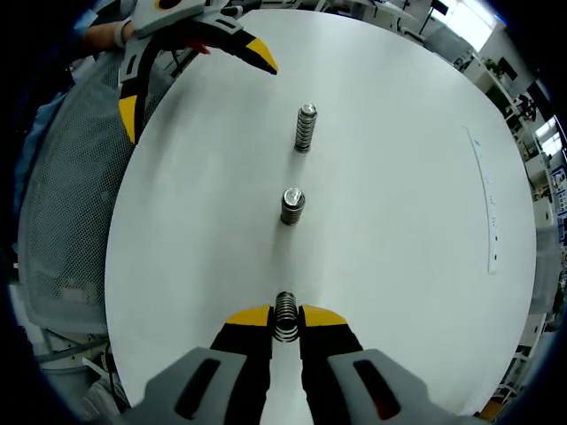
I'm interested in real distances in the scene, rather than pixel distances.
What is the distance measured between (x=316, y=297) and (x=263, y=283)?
5.0cm

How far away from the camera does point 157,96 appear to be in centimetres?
22.5

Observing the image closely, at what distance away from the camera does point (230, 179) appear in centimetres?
17.9

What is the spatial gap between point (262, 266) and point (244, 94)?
0.705 feet

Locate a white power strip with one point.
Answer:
[491,218]

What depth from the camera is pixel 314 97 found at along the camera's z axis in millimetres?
204

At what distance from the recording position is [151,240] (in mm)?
164

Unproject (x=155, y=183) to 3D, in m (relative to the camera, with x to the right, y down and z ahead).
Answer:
(-0.155, -0.041, 0.177)

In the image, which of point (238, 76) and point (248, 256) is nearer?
point (248, 256)

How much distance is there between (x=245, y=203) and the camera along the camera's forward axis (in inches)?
6.86

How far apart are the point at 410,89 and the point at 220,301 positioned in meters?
0.429

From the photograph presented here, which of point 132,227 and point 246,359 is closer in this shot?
point 246,359

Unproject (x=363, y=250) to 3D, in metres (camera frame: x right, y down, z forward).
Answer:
(0.073, 0.030, 0.167)

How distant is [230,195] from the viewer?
17.6 centimetres

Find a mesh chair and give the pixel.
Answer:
(62, 204)

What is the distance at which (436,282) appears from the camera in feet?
0.524

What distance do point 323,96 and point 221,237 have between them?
0.215 meters

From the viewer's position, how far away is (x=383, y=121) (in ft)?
0.657

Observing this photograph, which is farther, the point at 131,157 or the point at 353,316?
the point at 131,157
